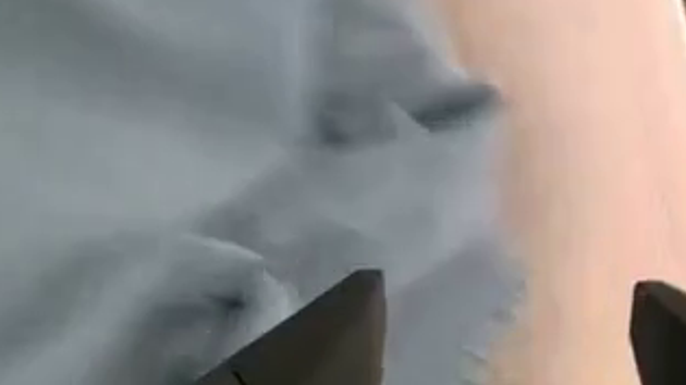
Prompt: Let me know the depth of the surface at <674, 101>. Roughly is fine.
Response: approx. 29 centimetres

Prompt: How much distance separates the camera from the surface at <676, 116>? Roughly is fine.
Response: approx. 29 centimetres

Prompt: How far into the scene is the surface at <650, 57>, counting from the camera? Roughly is fine.
Response: approx. 29 centimetres

Prompt: Taking depth into account, what's the distance between the surface at <676, 116> and the surface at <667, 75>? Roughly is fine.
Response: approx. 2 centimetres

Prompt: Taking depth into account, what's the distance between the surface at <340, 383> and the surface at <650, 57>? Roughly is fine.
Response: approx. 26 centimetres

Prompt: Say whether the surface at <340, 383> sits closer to the lens than the surface at <667, 75> does. Write 1 for yes and 0 for no.
Response: 1

